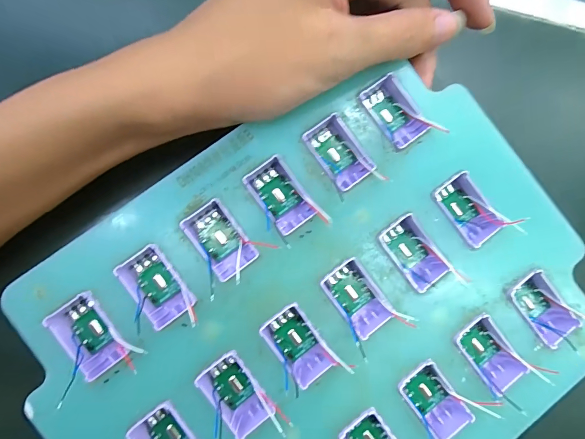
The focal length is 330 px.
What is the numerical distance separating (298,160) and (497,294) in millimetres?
107

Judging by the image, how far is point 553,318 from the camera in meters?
0.157

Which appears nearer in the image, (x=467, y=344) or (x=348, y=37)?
(x=348, y=37)

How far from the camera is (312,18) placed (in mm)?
123

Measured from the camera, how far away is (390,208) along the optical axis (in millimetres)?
148

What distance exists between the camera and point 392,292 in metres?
0.145

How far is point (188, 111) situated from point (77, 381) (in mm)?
112

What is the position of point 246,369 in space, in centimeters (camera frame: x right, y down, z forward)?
(-1.9, 6.2, 13.8)

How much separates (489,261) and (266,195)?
0.343 ft

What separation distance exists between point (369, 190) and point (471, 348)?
0.284ft

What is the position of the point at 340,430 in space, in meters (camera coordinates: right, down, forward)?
(0.020, 0.088, 0.139)

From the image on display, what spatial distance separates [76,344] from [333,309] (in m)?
0.106

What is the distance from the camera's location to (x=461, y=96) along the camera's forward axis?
15.4 centimetres

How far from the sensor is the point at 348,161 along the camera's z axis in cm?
15.6

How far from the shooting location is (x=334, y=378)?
0.459 ft

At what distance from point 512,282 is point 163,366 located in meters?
0.155

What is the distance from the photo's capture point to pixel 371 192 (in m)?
0.148

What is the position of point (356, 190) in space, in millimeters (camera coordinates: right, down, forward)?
(28, -13, 147)

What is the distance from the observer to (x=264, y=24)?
4.79 inches

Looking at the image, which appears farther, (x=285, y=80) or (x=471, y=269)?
(x=471, y=269)

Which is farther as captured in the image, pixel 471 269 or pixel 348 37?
pixel 471 269
